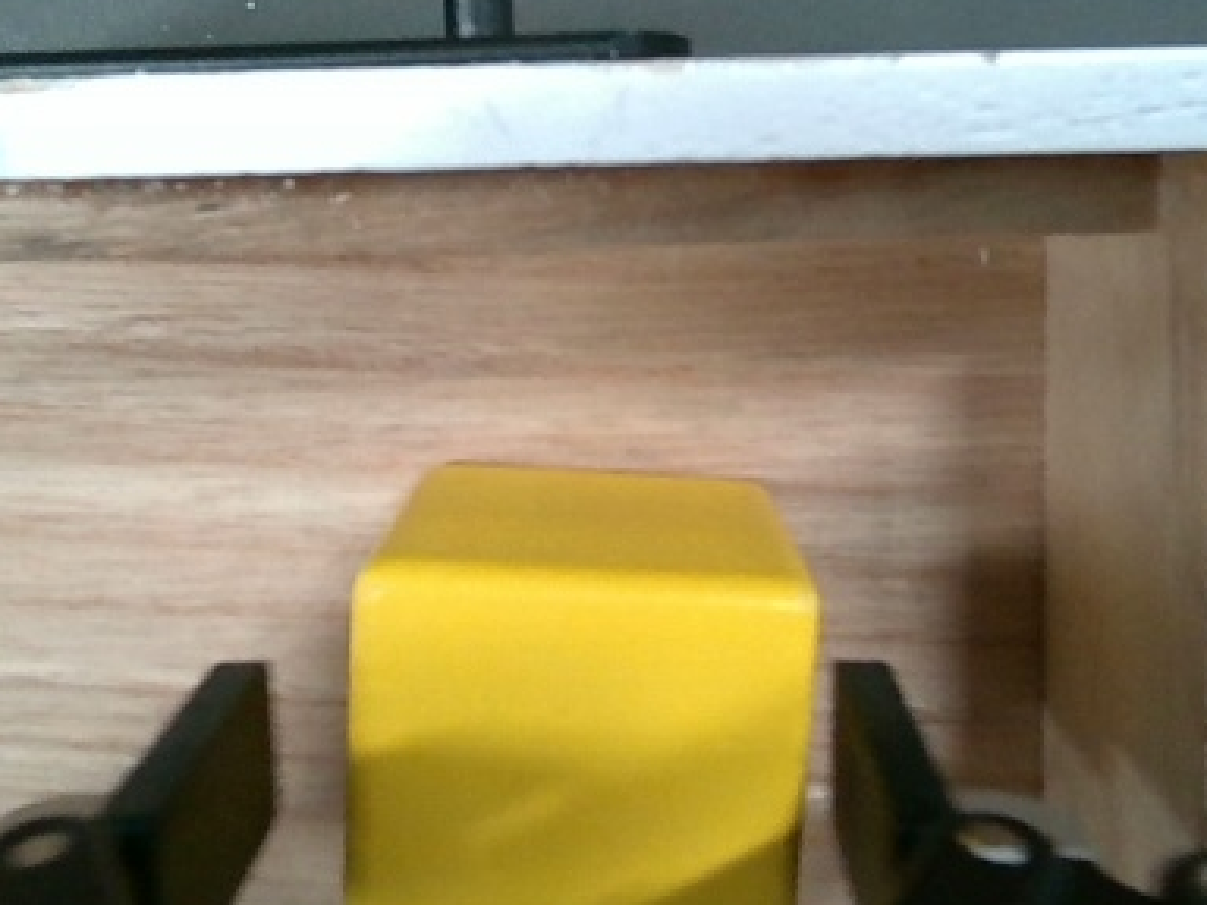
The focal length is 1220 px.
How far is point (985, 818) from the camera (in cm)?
11.2
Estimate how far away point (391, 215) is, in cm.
16.6
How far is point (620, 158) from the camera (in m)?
0.10
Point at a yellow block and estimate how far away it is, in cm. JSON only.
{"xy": [579, 733], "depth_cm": 12.8}
